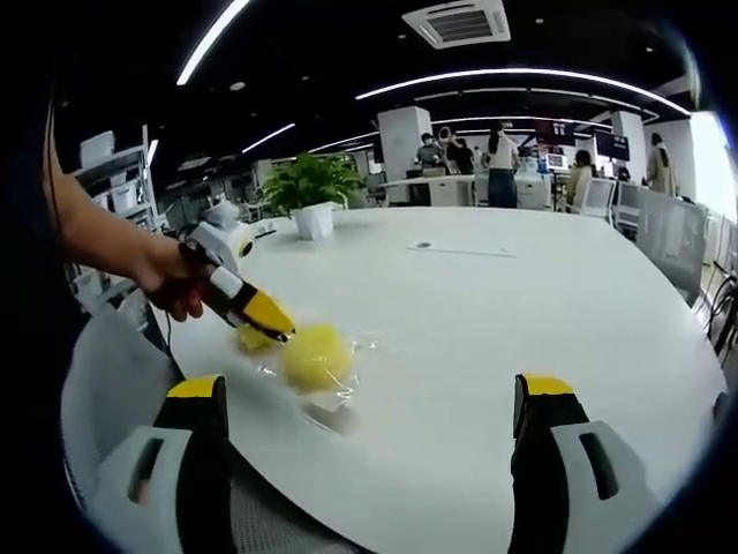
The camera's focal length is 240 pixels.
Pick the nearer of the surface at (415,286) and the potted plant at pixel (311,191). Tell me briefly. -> Closer: the surface at (415,286)
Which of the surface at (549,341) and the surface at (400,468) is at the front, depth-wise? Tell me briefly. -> the surface at (400,468)
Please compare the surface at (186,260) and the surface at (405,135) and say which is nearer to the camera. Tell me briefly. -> The surface at (186,260), it seems.
